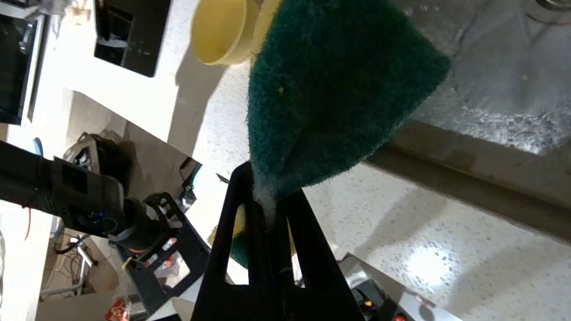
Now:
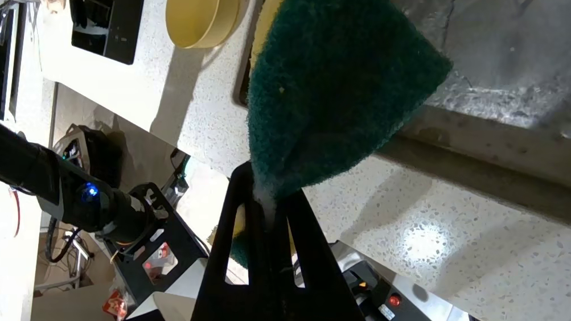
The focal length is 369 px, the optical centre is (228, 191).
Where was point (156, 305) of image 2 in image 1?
[175, 309]
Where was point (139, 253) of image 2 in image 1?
[151, 261]
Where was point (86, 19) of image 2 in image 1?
[109, 32]
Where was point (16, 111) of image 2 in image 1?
[33, 117]
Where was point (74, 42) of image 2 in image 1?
[96, 54]
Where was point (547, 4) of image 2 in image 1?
[559, 37]
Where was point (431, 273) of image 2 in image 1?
[444, 290]
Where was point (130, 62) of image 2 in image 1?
[151, 75]
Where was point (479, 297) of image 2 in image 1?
[491, 315]
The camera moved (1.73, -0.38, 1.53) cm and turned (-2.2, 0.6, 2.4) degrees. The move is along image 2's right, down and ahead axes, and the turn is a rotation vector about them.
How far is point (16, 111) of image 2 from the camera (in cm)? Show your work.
In image 1: (33, 117)
Lens distortion: small
Without the rotation = (33, 117) rotated by (2.2, -0.6, -2.4) degrees = (23, 110)
Disparity in x = 23 − 16 = 7 px, too small to triangulate
Estimated depth ≈ 125.8 cm
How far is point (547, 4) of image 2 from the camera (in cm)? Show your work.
In image 1: (559, 37)
Lens distortion: small
Without the rotation = (559, 37) rotated by (2.2, -0.6, -2.4) degrees = (551, 8)
Disparity in x = 551 − 547 = 4 px, too small to triangulate
Estimated depth ≈ 42.5 cm
